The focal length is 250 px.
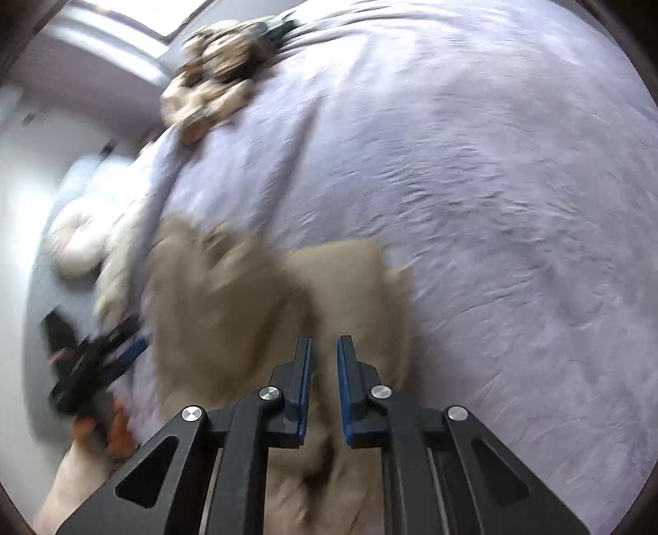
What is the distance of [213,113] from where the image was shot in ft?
1.921

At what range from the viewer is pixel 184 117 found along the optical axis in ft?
1.933

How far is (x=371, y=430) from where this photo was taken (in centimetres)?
6.8

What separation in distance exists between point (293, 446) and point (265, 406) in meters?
0.016

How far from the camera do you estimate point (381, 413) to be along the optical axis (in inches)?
2.92

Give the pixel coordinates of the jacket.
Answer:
[246,309]

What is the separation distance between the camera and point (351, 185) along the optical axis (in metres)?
0.263

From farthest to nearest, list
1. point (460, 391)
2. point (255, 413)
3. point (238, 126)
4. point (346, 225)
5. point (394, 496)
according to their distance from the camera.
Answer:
point (238, 126) > point (346, 225) > point (460, 391) > point (255, 413) > point (394, 496)

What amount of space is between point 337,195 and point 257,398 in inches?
9.43

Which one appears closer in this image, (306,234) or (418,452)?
(418,452)

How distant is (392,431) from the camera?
0.061 metres

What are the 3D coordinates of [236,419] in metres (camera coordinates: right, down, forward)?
(-0.027, 0.041, 0.066)

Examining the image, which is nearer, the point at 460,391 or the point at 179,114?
the point at 460,391

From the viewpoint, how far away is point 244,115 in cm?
49.2

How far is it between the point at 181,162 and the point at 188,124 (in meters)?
0.131

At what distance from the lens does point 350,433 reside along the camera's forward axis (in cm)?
6.9

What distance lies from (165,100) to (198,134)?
0.231 meters

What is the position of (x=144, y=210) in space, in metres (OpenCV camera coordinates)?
(-0.550, -0.225, 0.618)
